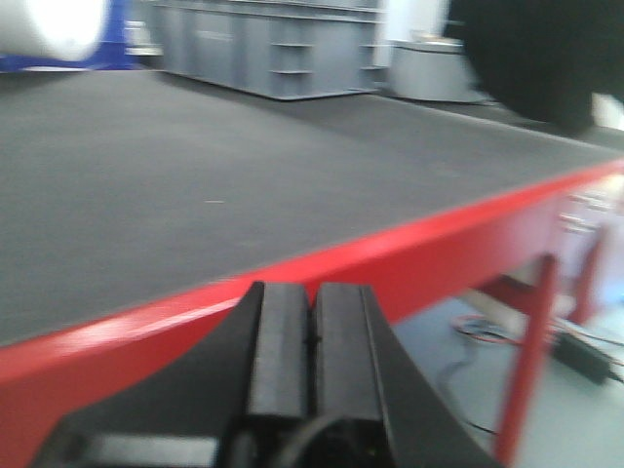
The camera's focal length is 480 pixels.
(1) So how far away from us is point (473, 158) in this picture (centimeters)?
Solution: Roughly 80.1 cm.
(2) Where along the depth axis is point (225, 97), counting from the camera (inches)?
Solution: Roughly 48.8 in.
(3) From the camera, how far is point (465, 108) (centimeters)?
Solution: Roughly 126.9 cm.
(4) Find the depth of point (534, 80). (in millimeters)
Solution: Roughly 1027 mm.
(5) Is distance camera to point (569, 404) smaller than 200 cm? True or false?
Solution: True.
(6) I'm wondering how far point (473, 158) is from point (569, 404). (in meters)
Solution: Roughly 0.970 m.
